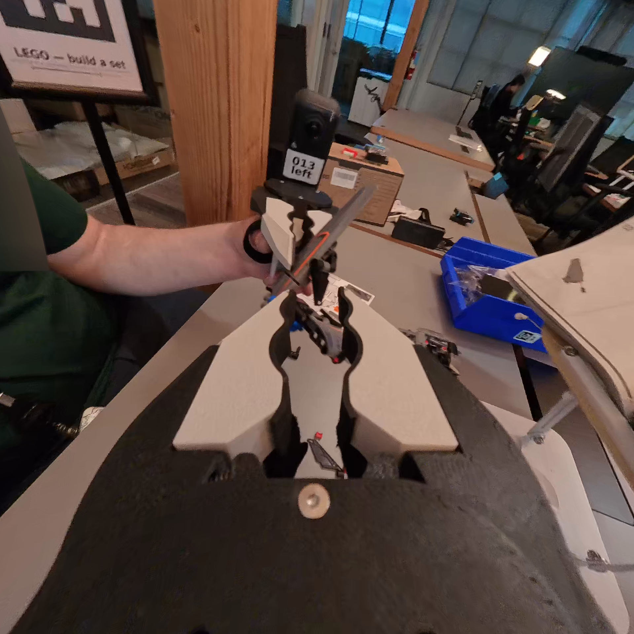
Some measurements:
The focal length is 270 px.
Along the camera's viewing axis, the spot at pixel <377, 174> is 66.8 centimetres out.
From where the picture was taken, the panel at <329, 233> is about 18.7 centimetres away.
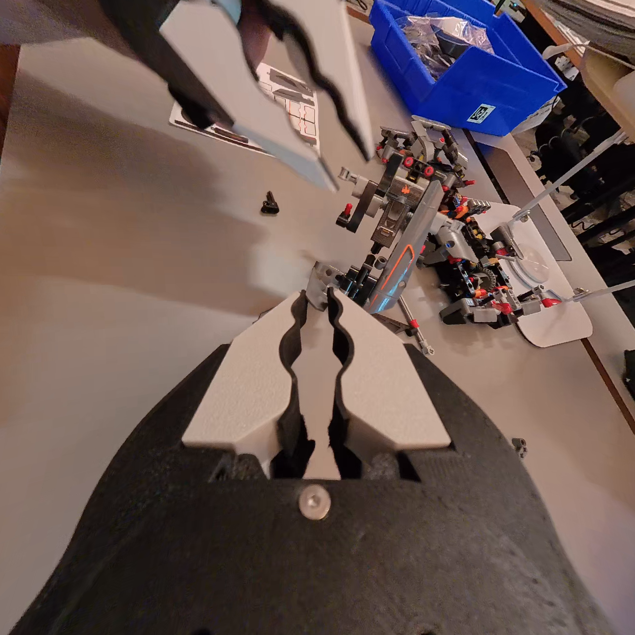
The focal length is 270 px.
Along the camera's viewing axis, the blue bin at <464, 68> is 36.3 centimetres out.
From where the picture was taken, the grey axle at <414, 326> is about 25.2 centimetres away.
